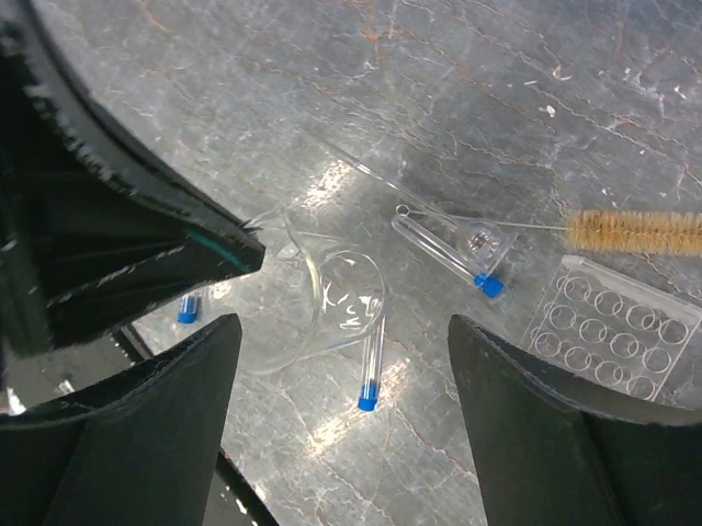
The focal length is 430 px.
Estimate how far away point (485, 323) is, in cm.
30.0
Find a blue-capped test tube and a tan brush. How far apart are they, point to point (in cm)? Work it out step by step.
Blue-capped test tube: at (369, 373), depth ≈ 31.8 cm
Tan brush: at (636, 232), depth ≈ 26.0 cm
Gap in the image plane ≈ 19.0 cm
Depth gap = 31.8 - 26.0 = 5.8 cm
Total distance = √(gap in the image plane² + depth gap²) = √(19.0² + 5.8²) = 19.9 cm
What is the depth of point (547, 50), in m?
0.283
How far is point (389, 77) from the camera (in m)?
0.306
